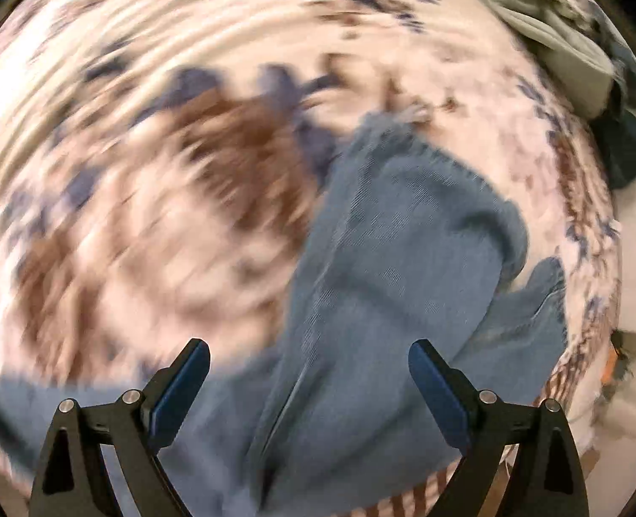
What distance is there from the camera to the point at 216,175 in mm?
157

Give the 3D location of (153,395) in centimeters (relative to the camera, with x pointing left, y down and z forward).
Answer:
(5.3, 4.4, 6.3)

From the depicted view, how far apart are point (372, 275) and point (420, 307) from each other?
0.042 metres

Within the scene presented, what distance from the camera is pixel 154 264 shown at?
150 millimetres

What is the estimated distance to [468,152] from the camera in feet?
0.647

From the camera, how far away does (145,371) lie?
14.8 cm

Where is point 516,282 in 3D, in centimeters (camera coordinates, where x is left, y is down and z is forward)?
(-19.0, 2.1, 19.6)

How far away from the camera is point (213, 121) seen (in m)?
0.158

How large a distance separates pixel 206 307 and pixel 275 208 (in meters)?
0.079

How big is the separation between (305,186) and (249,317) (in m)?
0.094

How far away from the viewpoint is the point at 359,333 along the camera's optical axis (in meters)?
0.160

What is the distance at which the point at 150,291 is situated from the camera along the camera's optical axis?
14.9 centimetres

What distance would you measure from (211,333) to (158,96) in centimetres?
18.7

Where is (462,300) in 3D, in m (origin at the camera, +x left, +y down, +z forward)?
(-0.107, 0.030, 0.171)

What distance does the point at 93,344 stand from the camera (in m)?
0.139

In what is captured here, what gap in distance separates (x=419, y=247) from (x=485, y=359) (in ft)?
0.388

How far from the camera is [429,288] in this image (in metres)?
0.170

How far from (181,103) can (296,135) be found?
0.308 feet
